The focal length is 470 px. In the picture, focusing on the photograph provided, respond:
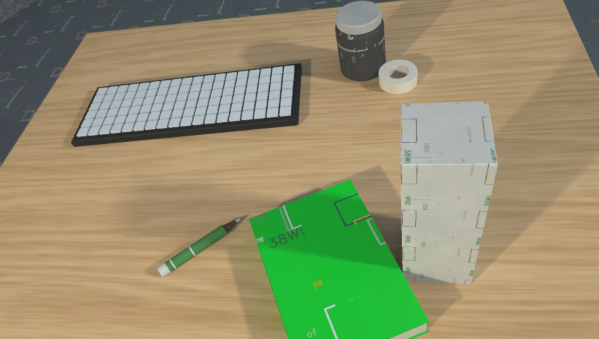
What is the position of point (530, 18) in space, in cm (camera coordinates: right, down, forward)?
(36.5, -23.8, 73.8)

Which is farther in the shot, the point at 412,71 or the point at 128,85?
the point at 128,85

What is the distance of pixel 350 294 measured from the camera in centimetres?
47.1

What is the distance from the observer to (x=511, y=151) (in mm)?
581

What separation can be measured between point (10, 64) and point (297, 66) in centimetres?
204.1

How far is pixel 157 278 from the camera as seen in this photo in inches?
21.86

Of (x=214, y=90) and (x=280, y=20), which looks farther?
(x=280, y=20)

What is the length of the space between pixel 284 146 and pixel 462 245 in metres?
0.303

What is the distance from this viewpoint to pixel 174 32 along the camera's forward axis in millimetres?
902

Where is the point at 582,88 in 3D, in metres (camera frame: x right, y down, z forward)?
(0.379, -0.108, 0.626)

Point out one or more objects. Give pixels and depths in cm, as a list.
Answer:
- keyboard (193, 106): 72.1 cm
- jar (360, 40): 65.0 cm
- box (444, 188): 36.6 cm

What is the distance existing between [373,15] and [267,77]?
189mm

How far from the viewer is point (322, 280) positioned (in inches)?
19.13

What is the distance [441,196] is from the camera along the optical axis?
1.229ft

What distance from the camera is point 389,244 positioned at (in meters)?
0.529

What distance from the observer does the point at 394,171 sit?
1.946ft

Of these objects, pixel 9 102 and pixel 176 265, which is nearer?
pixel 176 265

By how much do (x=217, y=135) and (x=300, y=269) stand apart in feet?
0.916
